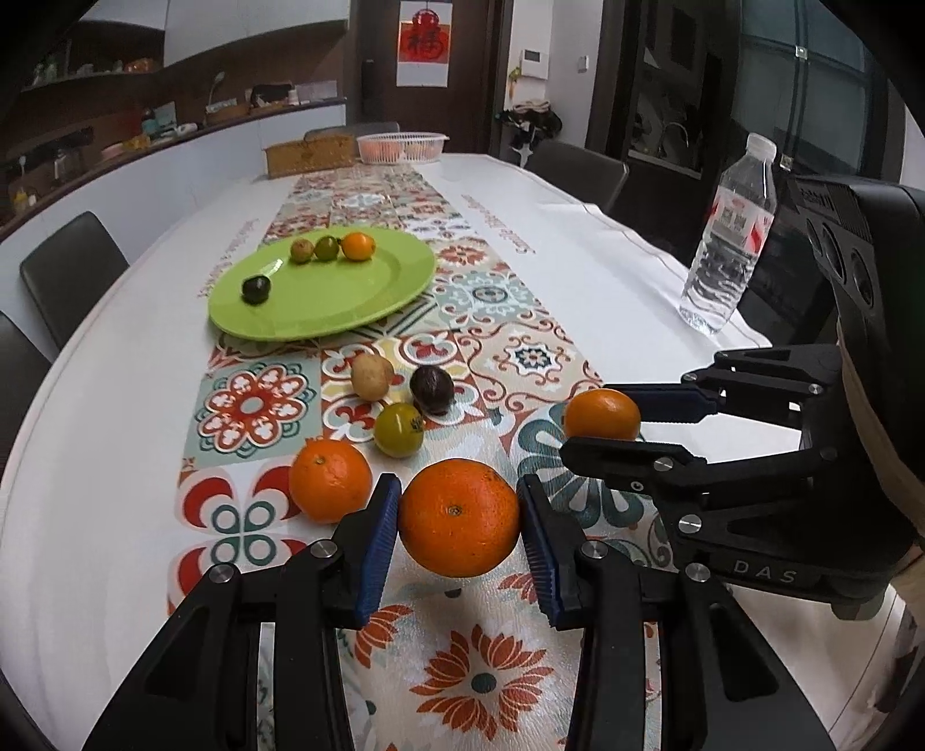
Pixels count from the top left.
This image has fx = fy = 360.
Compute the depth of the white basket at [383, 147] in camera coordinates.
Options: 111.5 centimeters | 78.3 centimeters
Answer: 78.3 centimeters
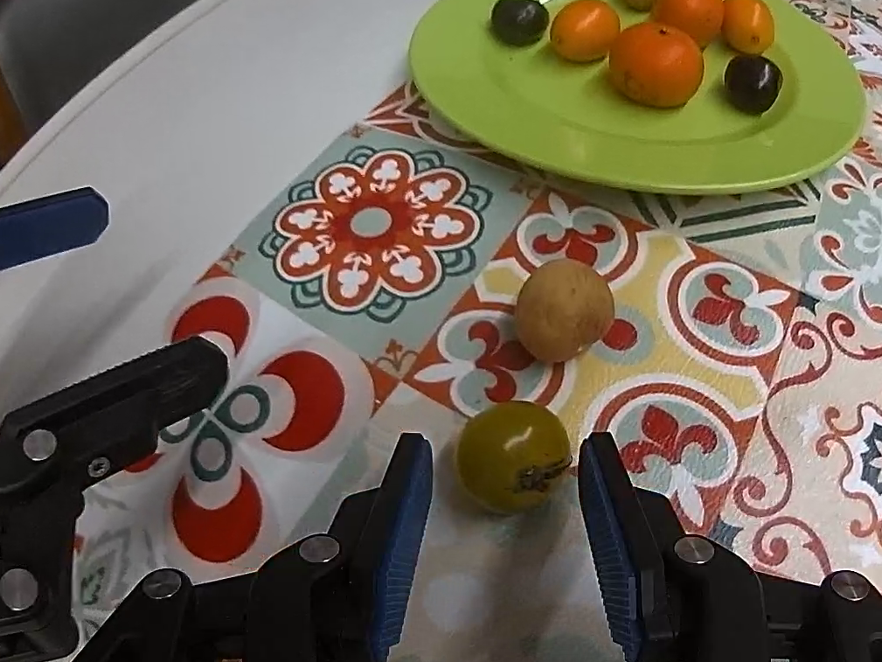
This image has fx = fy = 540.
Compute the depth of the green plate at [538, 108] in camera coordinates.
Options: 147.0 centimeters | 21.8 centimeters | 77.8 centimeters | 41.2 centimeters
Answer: 21.8 centimeters
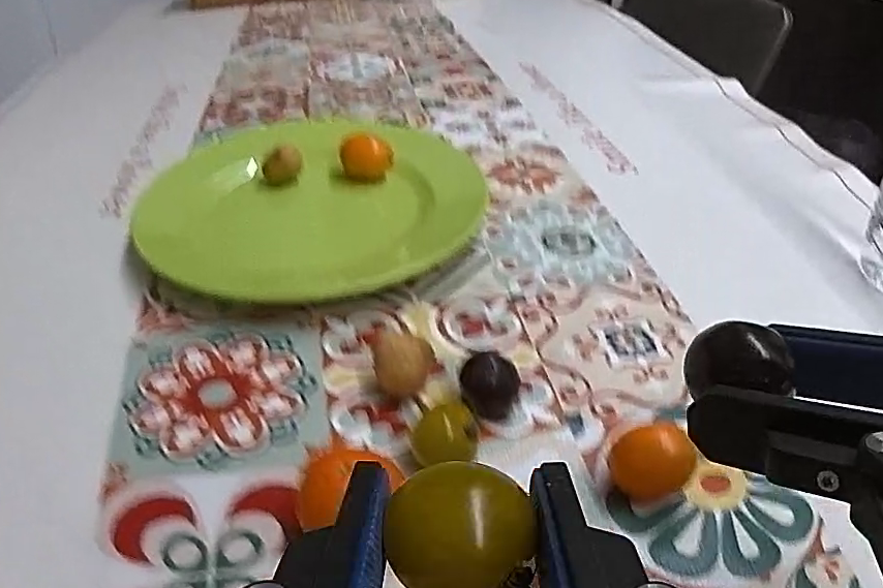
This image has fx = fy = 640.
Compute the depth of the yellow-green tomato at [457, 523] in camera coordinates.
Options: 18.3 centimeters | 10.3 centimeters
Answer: 10.3 centimeters
